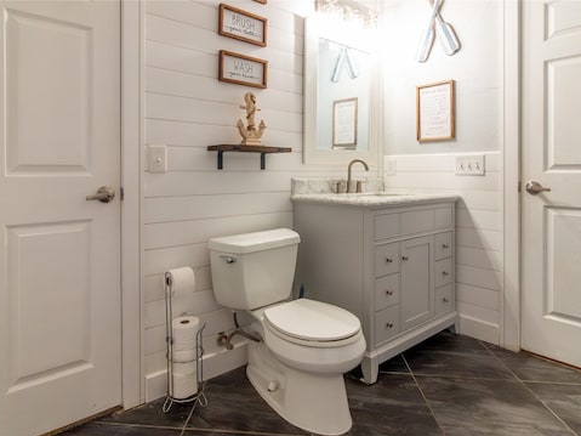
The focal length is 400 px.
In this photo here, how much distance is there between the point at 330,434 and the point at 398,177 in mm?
1818

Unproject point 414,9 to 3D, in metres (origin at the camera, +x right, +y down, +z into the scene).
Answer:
(0.81, -1.38, 2.74)

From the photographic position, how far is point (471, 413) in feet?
5.69

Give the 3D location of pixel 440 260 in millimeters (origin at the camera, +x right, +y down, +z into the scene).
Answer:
(882, 251, 2459)

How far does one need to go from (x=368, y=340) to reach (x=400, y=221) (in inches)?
24.5

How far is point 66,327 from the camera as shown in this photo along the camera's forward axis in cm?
153

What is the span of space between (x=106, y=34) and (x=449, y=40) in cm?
203

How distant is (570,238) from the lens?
7.20ft

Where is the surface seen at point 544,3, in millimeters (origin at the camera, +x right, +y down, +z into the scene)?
(1327, -1129, 2234)

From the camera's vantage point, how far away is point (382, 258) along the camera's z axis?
2.01 m

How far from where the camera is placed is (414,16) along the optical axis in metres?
2.74

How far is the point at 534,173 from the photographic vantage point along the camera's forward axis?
2307 millimetres

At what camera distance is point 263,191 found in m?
2.20

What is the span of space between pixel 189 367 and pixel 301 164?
1283 mm

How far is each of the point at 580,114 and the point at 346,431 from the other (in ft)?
6.26

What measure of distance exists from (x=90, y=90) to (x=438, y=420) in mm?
1922

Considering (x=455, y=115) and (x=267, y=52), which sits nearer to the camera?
(x=267, y=52)

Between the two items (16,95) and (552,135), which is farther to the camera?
(552,135)

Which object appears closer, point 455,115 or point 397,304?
point 397,304

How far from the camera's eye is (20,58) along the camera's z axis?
4.53ft

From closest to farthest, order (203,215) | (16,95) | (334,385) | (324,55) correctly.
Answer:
(16,95) < (334,385) < (203,215) < (324,55)

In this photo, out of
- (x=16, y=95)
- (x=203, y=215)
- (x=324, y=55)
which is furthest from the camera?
(x=324, y=55)

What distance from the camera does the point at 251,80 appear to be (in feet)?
6.85
